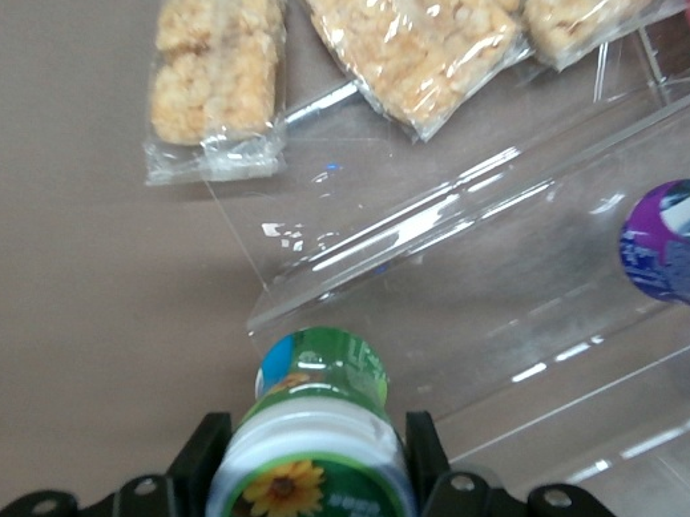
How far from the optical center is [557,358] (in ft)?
1.022

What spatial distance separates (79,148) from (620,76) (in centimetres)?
31.0

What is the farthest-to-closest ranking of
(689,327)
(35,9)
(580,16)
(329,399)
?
(689,327) → (35,9) → (580,16) → (329,399)

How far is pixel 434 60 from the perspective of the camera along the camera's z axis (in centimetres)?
24.1

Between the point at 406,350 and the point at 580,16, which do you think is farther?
the point at 406,350

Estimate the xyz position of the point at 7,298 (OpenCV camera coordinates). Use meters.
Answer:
(-0.204, 0.024, 0.311)

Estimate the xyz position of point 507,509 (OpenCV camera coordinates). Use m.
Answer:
(0.033, 0.051, 0.102)

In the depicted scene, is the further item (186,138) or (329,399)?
(186,138)

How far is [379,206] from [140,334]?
6.46 inches

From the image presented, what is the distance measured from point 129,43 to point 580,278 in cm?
29.3

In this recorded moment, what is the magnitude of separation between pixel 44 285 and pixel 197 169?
0.136 meters

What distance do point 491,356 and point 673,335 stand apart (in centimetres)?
11.3

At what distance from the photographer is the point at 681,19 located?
26.7 centimetres

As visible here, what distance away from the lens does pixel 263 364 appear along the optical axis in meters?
0.189

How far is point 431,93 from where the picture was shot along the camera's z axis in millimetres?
241

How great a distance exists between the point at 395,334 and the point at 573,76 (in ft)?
0.587

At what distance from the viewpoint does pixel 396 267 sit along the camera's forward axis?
30.3 centimetres

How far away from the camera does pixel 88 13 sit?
28.4cm

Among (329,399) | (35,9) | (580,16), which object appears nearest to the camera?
(329,399)

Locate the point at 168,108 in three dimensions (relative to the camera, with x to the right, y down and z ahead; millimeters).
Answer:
(-87, -74, 253)

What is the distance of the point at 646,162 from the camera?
289 mm

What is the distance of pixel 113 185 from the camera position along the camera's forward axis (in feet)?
0.981

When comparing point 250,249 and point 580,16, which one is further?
point 250,249
